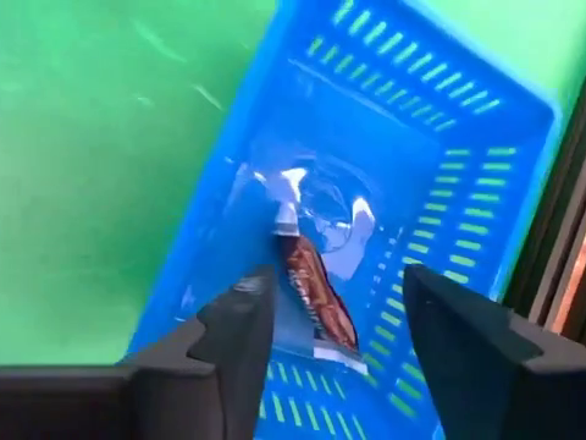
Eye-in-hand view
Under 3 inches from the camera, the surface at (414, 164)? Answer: No.
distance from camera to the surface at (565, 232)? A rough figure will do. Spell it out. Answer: Eight inches.
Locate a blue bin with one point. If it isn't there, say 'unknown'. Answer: (436, 160)
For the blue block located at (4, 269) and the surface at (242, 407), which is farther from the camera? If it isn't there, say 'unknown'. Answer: unknown
